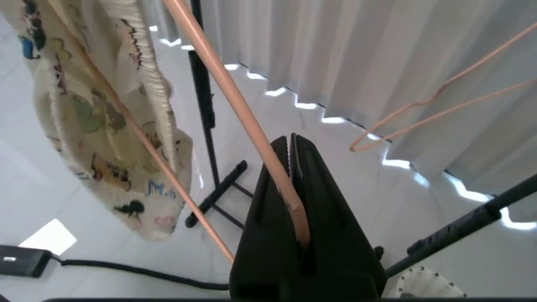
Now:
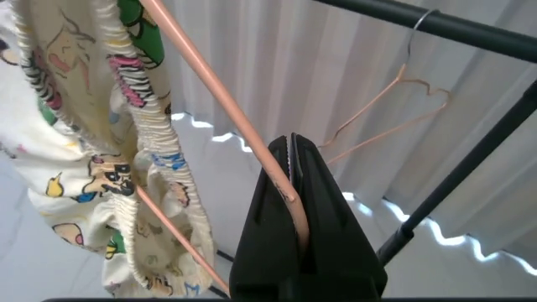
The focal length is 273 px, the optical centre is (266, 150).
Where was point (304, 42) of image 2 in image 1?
out of view
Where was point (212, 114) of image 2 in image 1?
[268, 68]
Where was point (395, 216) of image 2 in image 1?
[456, 190]
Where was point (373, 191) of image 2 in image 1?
[434, 163]
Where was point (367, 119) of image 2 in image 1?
[445, 81]
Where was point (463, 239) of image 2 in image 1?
[534, 225]
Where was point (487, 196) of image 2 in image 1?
out of view
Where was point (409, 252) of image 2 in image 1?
hidden
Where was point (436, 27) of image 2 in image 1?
out of view
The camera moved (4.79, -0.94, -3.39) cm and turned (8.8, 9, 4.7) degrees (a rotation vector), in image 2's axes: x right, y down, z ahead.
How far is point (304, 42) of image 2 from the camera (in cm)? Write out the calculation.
Same point in image 1: out of view, so can't triangulate
Depth by eye ≈ 96.6 cm
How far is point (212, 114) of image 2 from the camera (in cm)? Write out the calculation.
Same point in image 1: (268, 68)
Lens distortion: small
With the camera's turn undone = (268, 68) rotated by (-8.8, -9, -4.7) degrees = (220, 113)
Shift in x = 220 - 212 = 8 px, too small to triangulate
Depth by eye ≈ 160.5 cm
